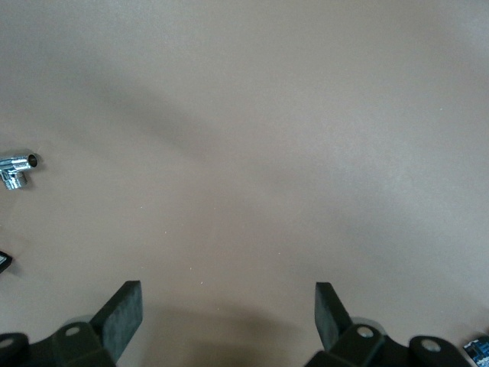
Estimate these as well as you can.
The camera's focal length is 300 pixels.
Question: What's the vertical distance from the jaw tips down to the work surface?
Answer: 19.7 cm

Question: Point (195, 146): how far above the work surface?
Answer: 0.0 cm

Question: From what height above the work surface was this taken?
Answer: 33.4 cm

